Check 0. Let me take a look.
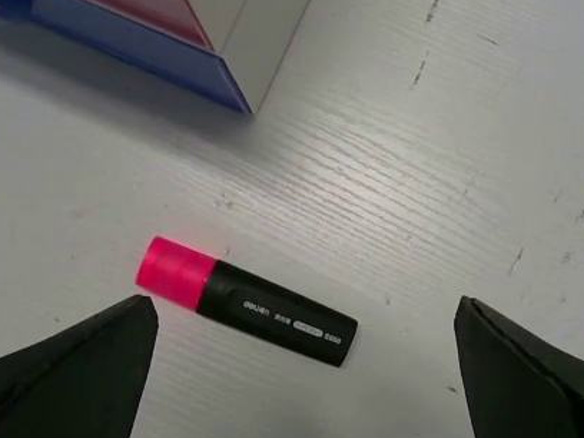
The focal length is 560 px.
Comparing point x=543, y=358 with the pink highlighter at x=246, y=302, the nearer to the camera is point x=543, y=358.
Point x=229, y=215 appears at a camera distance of 280 mm.
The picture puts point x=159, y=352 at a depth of 275 mm.
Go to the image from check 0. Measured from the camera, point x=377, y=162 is 276 mm away.
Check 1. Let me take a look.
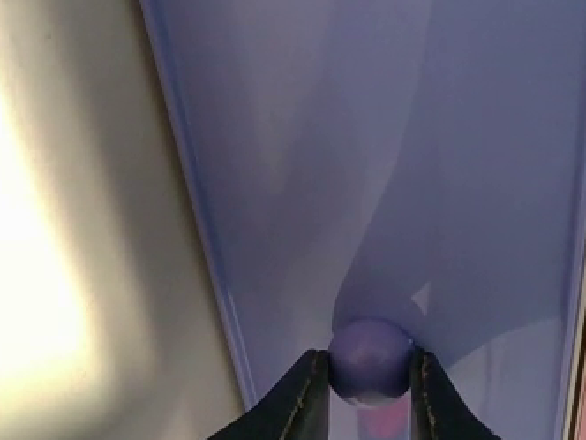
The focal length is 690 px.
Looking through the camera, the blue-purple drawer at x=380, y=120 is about 121 mm away.
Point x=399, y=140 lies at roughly 122 mm from the camera.
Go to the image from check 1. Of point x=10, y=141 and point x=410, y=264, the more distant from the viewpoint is point x=410, y=264.
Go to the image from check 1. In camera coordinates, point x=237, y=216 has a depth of 143 mm.
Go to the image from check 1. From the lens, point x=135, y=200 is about 131 mm away.
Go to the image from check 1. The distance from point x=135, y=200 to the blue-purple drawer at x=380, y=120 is 46 mm.
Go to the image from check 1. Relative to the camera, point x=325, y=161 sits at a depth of 129 mm.
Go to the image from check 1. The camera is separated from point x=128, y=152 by 128 mm.
